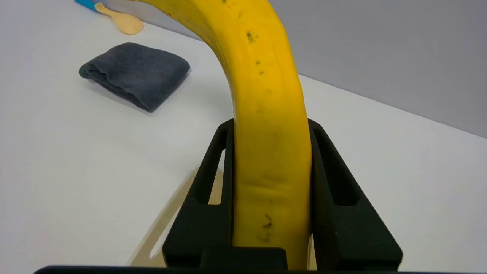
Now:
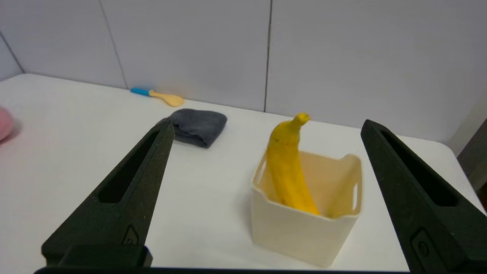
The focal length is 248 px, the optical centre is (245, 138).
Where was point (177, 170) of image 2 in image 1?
[99, 145]
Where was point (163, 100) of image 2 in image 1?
[112, 22]
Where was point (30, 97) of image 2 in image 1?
out of view
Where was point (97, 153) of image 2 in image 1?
[0, 101]
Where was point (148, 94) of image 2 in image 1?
[95, 9]
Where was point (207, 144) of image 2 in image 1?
[148, 108]
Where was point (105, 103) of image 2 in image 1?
[34, 18]
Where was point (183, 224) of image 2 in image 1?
[80, 239]
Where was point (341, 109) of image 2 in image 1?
[361, 72]
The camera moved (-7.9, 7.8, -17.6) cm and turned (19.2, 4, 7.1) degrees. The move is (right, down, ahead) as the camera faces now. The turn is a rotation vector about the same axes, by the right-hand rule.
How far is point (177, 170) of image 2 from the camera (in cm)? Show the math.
Same point in image 1: (99, 145)
Lens distortion: small
With the camera's turn undone = (99, 145) rotated by (-19.2, -4, -7.1) degrees = (68, 257)
Shift in x = 68 - 177 = -109 px
Pixels from centre = 68 - 245 = -177 px
Depth = (focal length * move right - pixels from centre * move ahead) / shift = (248 * (-7.9) - (-177) * (-17.6)) / (-109) = (-1959.2 - 3115.2) / (-109) = -5074.4 / (-109) = 46.6 cm
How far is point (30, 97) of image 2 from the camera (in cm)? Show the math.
Same point in image 1: out of view, so can't triangulate
Depth ~ 68.3 cm
